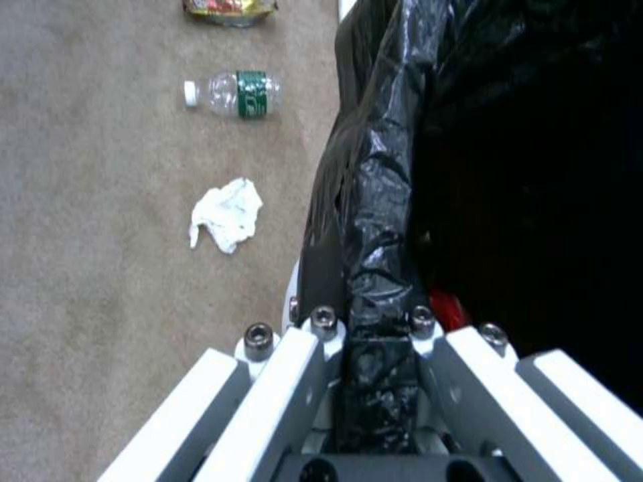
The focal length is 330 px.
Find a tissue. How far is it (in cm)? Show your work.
Location: (226, 213)
Opposite edges: (193, 209), (256, 219)
Size in pixels = √((256 - 193)² + (219 - 209)²) = 64 px
Real size ≈ 10.2 cm
Depth = focal length × real size / size in pixels = 330 × 10.2 / 64 = 52.6 cm
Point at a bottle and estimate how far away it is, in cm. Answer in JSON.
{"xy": [234, 94], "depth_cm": 58.1}
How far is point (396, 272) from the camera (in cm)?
10.2
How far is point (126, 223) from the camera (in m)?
0.49
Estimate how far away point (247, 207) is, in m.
0.55
